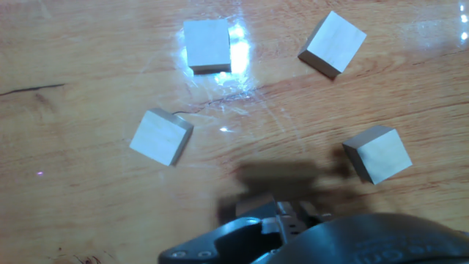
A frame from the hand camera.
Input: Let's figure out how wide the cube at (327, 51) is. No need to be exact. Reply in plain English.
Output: Probably around 0.05 m.
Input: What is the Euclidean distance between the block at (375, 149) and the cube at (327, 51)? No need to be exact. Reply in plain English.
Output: About 0.13 m apart.
